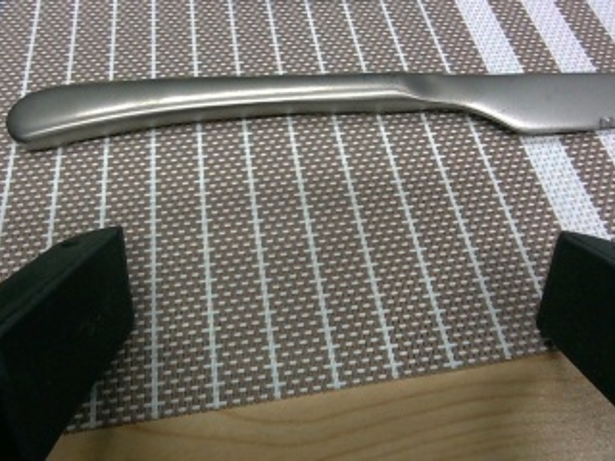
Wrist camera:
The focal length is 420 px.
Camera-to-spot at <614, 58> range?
Close to 0.132 meters.
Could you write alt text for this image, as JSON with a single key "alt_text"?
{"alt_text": "A silver-coloured knife resting on a striped woven placemat, seen between two black gripper fingers."}
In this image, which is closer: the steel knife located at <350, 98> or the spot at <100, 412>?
The spot at <100, 412> is closer to the camera.
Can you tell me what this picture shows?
A metal table knife lies across a brown-and-white striped woven mat on a wooden surface, with two dark gripper fingers at the sides of the view.
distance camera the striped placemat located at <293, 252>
Depth: 0.100 meters.
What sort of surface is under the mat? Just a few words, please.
Light wood, probably a tabletop
